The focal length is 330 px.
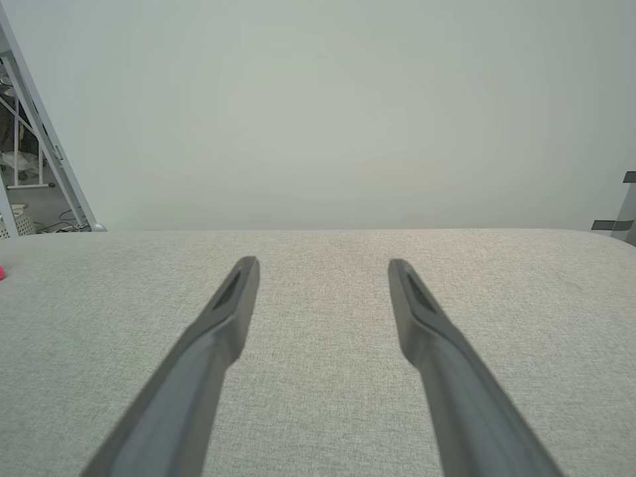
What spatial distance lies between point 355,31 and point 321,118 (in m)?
0.148

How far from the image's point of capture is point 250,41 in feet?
1.822

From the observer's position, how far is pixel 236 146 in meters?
0.661

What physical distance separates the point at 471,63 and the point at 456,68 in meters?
0.023

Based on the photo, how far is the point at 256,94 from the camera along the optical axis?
600 millimetres

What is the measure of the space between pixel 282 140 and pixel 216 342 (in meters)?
0.600

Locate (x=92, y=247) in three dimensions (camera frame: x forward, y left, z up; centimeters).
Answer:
(47.8, 34.0, -1.4)

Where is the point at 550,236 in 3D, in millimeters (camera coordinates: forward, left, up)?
(438, -314, 2)

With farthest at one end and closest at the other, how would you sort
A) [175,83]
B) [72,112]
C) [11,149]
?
1. [11,149]
2. [72,112]
3. [175,83]

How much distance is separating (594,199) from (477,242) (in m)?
0.328

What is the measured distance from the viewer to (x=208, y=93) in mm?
617

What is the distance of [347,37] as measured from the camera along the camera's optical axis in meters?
0.524

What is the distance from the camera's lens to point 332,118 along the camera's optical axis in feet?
1.951

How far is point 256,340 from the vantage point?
0.287m

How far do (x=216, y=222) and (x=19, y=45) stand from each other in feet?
1.817

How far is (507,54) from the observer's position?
0.491 m

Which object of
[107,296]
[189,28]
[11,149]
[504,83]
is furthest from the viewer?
[11,149]

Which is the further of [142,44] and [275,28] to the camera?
[142,44]

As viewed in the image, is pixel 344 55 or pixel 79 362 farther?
pixel 344 55

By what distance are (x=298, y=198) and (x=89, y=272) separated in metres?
0.403

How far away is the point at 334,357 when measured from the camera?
26.7cm

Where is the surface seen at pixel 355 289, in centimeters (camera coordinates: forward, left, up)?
(34.0, -3.9, -5.4)

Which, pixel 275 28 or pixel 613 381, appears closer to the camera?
pixel 613 381
